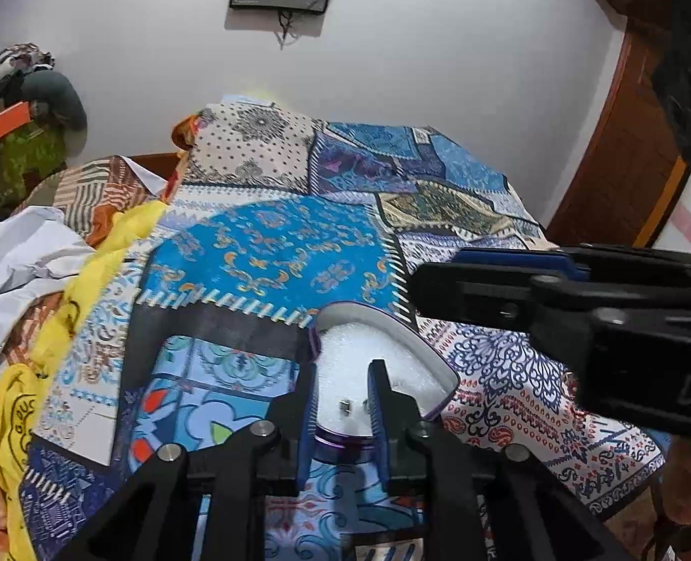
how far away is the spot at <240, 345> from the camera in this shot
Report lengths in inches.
7.4 inches

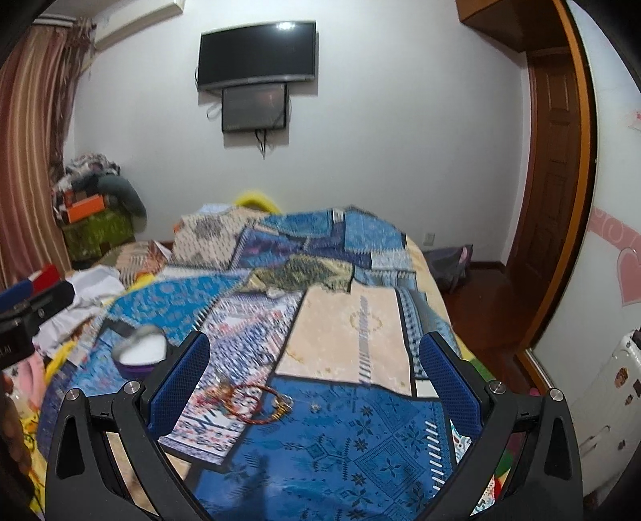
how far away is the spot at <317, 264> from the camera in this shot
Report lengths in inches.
23.7 inches

